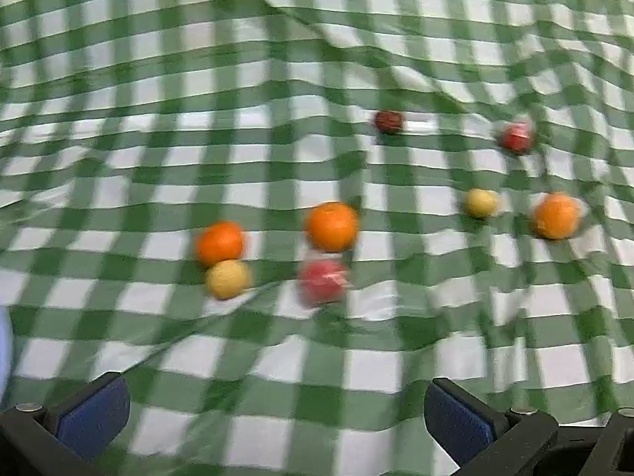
### In image coordinates where x increases rightward, what sign, positive or negative, does the horizontal displacement from the red fruit located at <322, 281> to the oranges have?
negative

### A vertical line sweeps across the photo from right to left. Which does it reach last, the oranges or the red fruit located at <322, 281>?
the oranges

